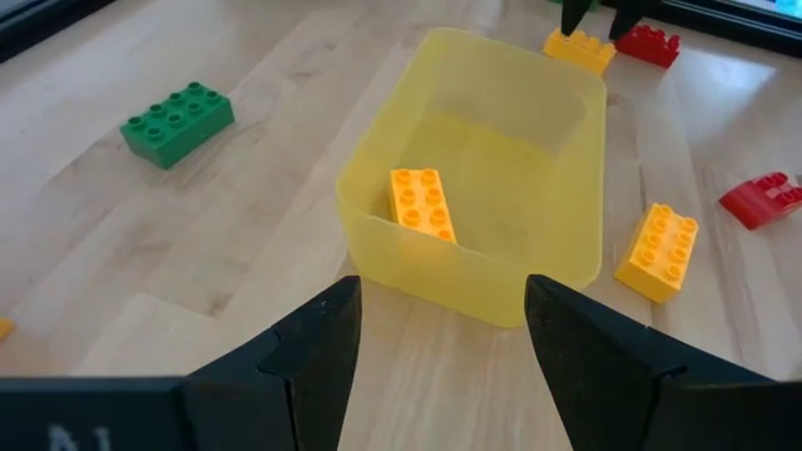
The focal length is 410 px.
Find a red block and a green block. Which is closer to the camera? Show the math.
Red block: pixel (644, 44), depth ≈ 42.1 cm
Green block: pixel (182, 120), depth ≈ 25.8 cm
Compare the depths: 25.8 < 42.1
Closer to the camera: green block
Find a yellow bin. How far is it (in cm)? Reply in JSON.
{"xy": [491, 117], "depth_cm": 31.4}
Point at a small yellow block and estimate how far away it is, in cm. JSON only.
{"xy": [653, 268], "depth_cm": 23.8}
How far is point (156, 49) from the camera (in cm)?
33.1
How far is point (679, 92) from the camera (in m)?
0.402
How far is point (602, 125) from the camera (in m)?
0.248
